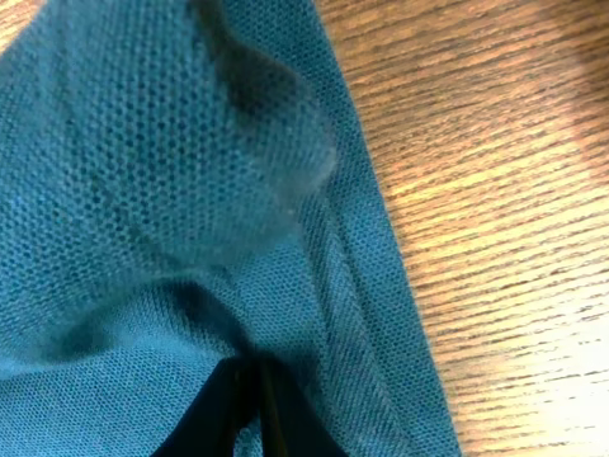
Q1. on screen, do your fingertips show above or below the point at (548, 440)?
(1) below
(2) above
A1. (2)

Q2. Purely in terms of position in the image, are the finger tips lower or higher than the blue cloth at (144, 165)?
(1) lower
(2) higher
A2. (1)

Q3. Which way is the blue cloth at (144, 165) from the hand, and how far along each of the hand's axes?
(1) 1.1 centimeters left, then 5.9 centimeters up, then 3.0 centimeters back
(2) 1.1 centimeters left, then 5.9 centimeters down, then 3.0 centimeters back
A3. (1)

